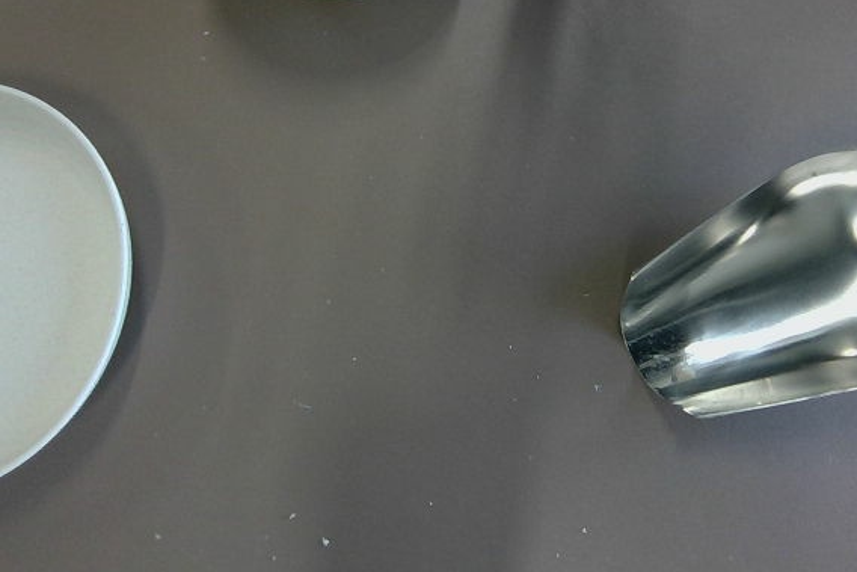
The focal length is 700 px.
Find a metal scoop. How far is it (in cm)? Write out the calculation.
Pixel: (798, 282)
Edge pixels: (776, 177), (819, 395)
Span in the image = √((819 - 776)² + (395 - 177)²) = 222 px
True span ≈ 9.7 cm
Depth = focal length · true span / span in the image = 700 · 9.7 / 222 = 30.6 cm
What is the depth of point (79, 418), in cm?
33.8
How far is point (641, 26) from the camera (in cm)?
35.2
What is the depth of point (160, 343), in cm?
34.1
